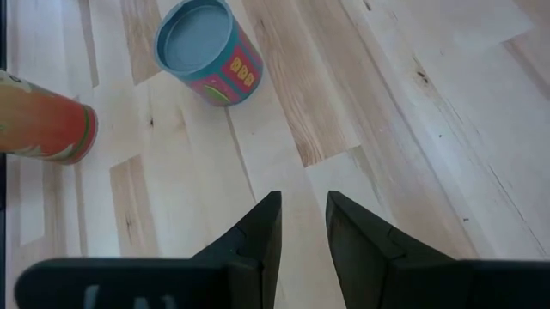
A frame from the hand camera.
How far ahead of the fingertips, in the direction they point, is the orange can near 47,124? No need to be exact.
0.14 meters

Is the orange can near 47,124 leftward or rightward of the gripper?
left

